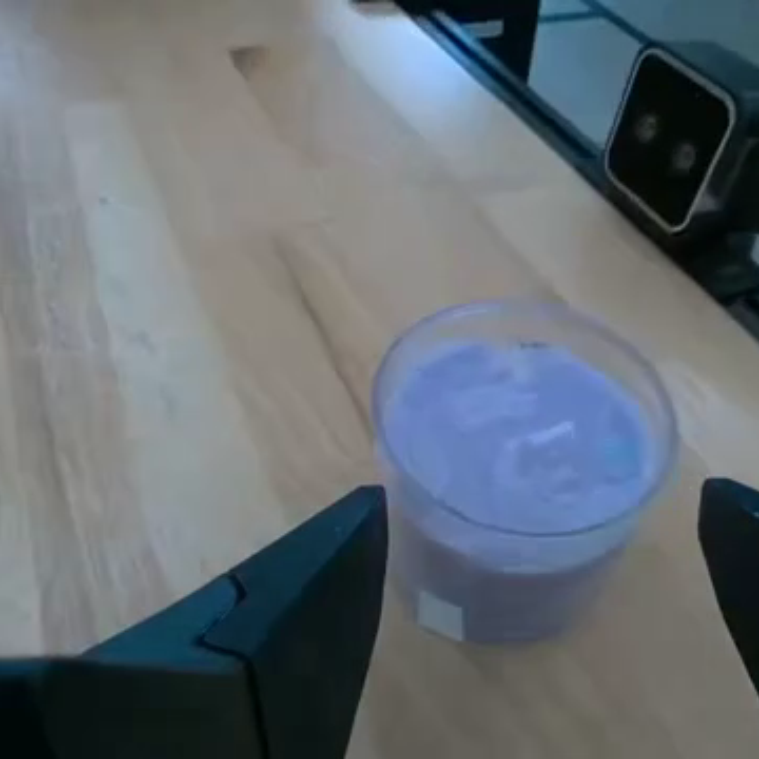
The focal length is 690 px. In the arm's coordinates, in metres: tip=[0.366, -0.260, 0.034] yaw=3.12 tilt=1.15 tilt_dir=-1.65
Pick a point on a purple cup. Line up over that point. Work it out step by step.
Purple cup: pixel (523, 490)
Where the gripper would land: (536, 514)
Gap right in the picture ≈ -0.001 m
Gap up in the picture ≈ 0.004 m
Picture right, in the arm's axes = (cos(yaw), sin(yaw)) = (cos(3.12), sin(3.12)) = (-1.000, 0.022)
Picture up, in the arm's axes = (-sin(yaw), cos(yaw)) = (-0.022, -1.000)
Move = gap right * picture right + gap up * picture up = -0.001 * (-1.000, 0.022) + 0.004 * (-0.022, -1.000) = (0.001, -0.004) m
New position = tip + move = (0.366, -0.260) + (0.001, -0.004) = (0.367, -0.264) m
Distance to move = sqrt(0.001^2 + (-0.004)^2) = 0.004 m
Already lined up (within 0.02 m)? 0.004 < 0.02, so yes
